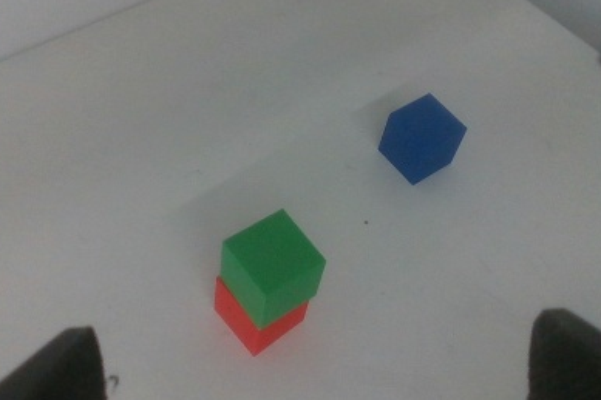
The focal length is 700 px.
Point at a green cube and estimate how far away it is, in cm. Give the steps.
Location: (272, 260)
Endpoints: (232, 292), (310, 241)
Apparent span = sqrt((310 - 232)^2 + (292 - 241)^2) = 93 px
Physical span: about 6.4 cm
Depth = focal length * physical span / apparent span = 700 * 6.4 / 93 = 48.2 cm
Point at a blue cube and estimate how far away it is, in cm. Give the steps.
Location: (424, 130)
Endpoints: (392, 164), (448, 111)
Apparent span = sqrt((448 - 392)^2 + (164 - 111)^2) = 77 px
Physical span: about 7.0 cm
Depth = focal length * physical span / apparent span = 700 * 7.0 / 77 = 63.6 cm
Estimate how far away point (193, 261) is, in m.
0.584
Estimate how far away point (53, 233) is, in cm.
58.8
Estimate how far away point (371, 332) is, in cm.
55.3
